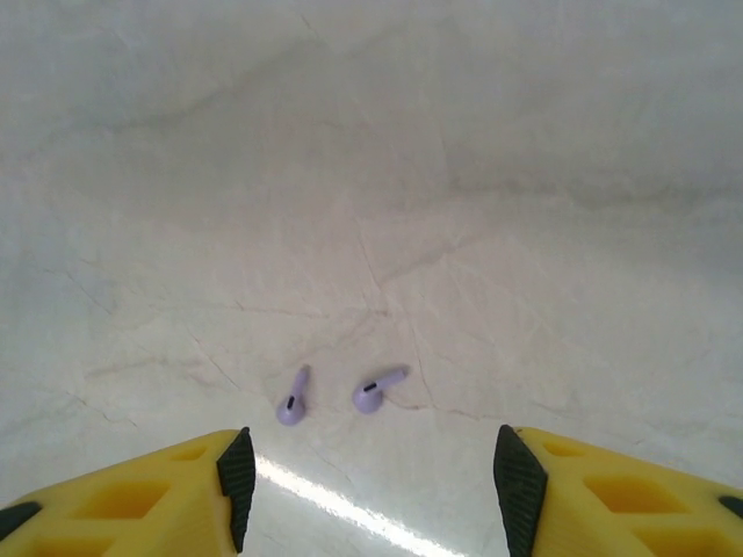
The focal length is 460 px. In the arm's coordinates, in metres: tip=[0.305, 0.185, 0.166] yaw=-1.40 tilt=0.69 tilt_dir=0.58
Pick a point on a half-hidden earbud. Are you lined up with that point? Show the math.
Half-hidden earbud: at (369, 393)
Where the gripper would land if lowered vertically: (464, 392)
Error right in the picture ≈ -0.049 m
Error up in the picture ≈ -0.001 m
Picture right, in the arm's axes = (cos(yaw), sin(yaw)) = (cos(-1.40), sin(-1.40)) = (0.170, -0.985)
Picture up, in the arm's axes = (-sin(yaw), cos(yaw)) = (0.985, 0.170)
Move = error right × picture right + error up × picture up = -0.049 × (0.170, -0.985) + (-0.001) × (0.985, 0.170) = (-0.009, 0.048) m
New position = tip + move = (0.305, 0.185) + (-0.009, 0.048) = (0.296, 0.233) m
Length of the move = √((-0.009)² + 0.048²) = 0.049 m
Lined up (within 0.02 m)? 0.049 ≥ 0.02, so no
